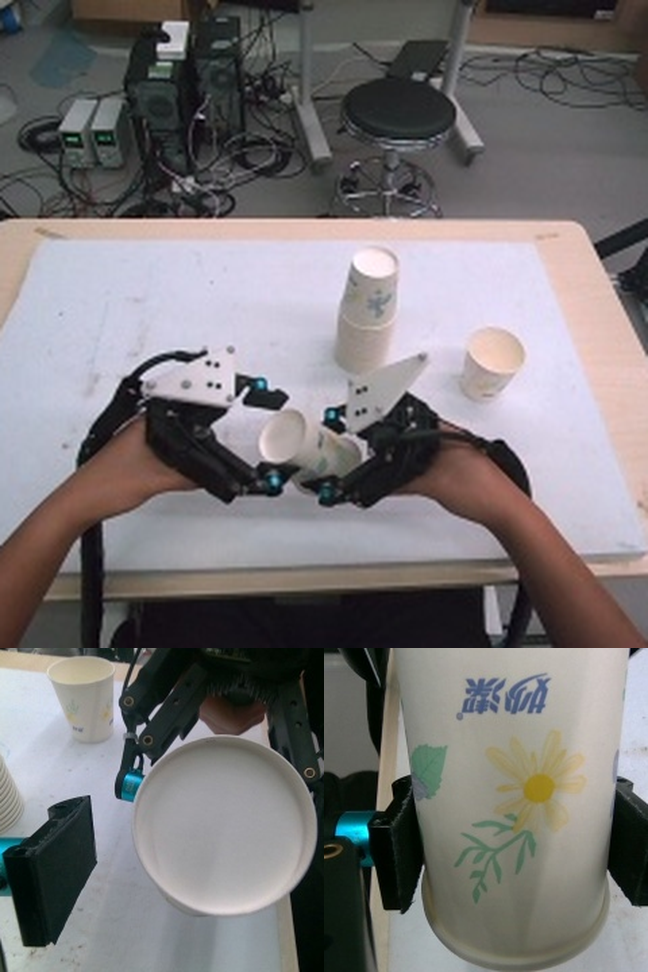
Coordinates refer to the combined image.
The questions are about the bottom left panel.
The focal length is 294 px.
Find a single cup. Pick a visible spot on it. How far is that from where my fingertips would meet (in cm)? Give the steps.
Where the fingertips would meet: at (203, 829), depth ≈ 11.4 cm
Single cup: at (81, 694), depth ≈ 31.0 cm
Ahead = object depth - fingertip depth = 31.0 - 11.4 = 19.6 cm
Right of the fingertips ≈ -11.2 cm
Down from the fingertips ≈ -13.0 cm
Total distance = √(ahead² + right² + down²) = √(19.6² + (-11.2)² + (-13.0)²) = 26.0 cm
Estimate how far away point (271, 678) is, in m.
0.138
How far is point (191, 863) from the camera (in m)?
0.088
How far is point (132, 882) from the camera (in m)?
0.244
